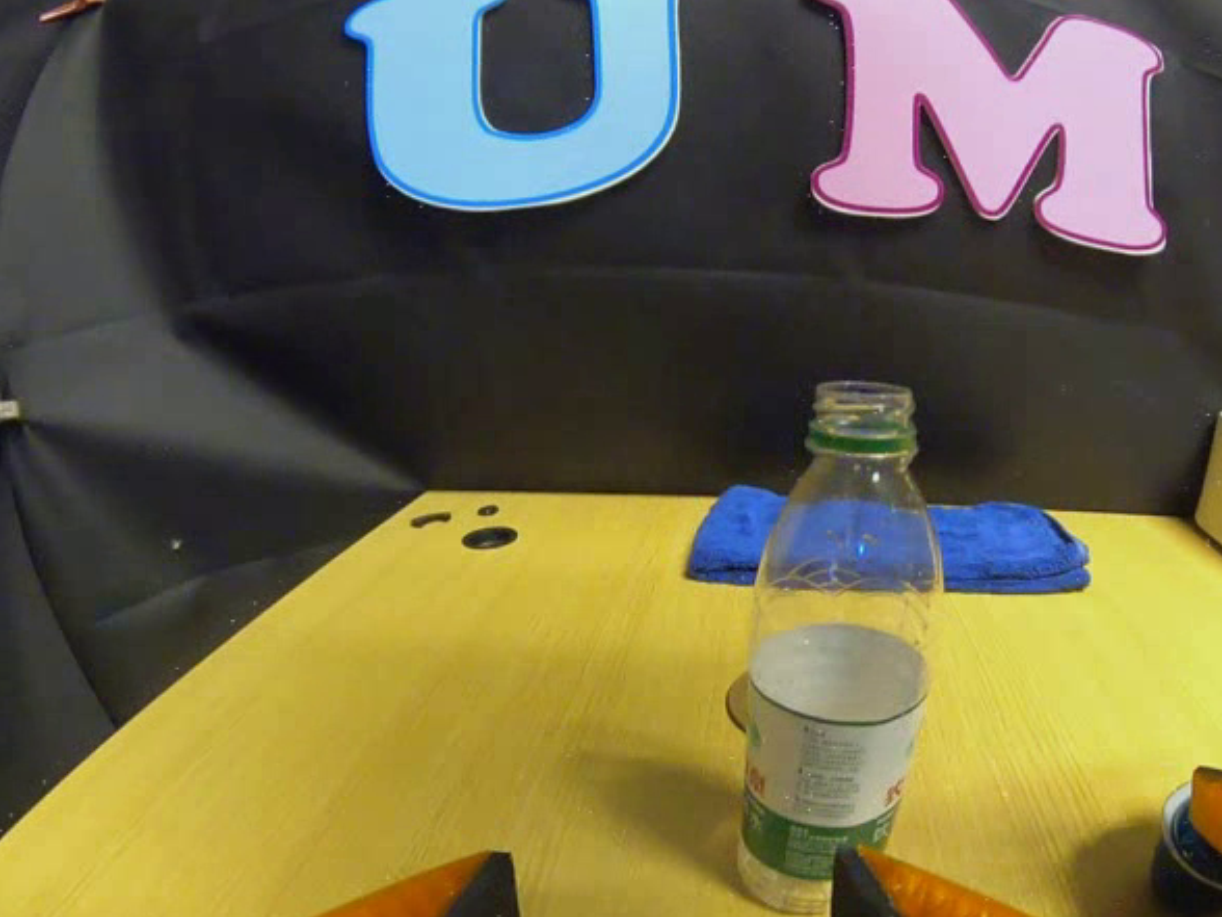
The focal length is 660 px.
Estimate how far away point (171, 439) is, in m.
0.560
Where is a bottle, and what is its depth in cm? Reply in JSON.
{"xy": [851, 554], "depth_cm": 16.7}
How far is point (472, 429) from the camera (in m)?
0.611
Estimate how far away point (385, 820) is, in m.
0.279
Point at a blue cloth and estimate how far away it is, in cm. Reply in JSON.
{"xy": [1006, 549], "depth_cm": 48.0}
